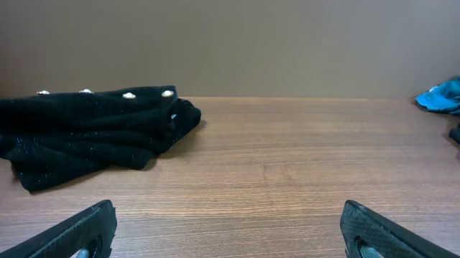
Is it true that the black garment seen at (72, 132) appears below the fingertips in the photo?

no

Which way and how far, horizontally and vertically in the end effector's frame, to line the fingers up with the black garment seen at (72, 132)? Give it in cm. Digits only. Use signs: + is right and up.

[-23.2, -8.2]

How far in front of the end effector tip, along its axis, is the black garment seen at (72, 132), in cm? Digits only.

23.3

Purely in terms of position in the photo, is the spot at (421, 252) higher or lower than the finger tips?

lower

